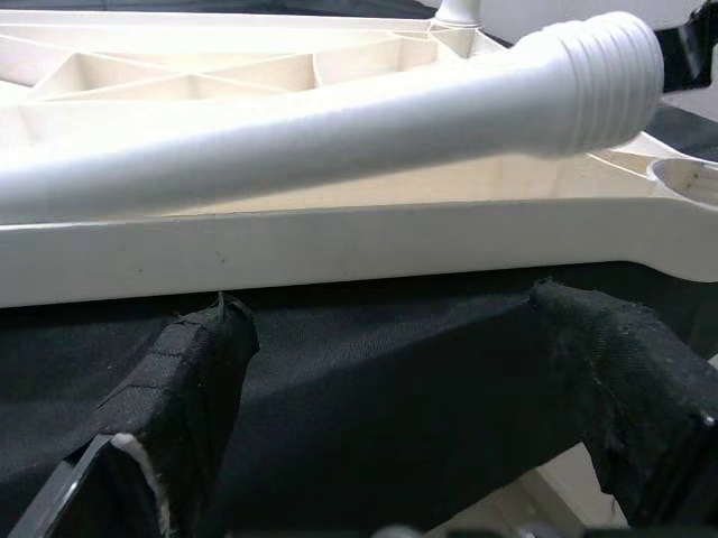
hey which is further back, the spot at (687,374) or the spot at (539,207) the spot at (539,207)
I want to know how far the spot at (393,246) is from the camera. 170 millimetres
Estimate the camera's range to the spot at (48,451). 125 millimetres
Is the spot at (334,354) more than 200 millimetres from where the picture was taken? no
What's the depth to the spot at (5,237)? 141 millimetres
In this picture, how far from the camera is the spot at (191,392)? 72 millimetres
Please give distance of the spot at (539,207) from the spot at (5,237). 174 millimetres
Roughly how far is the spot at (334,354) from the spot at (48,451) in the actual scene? 86 millimetres
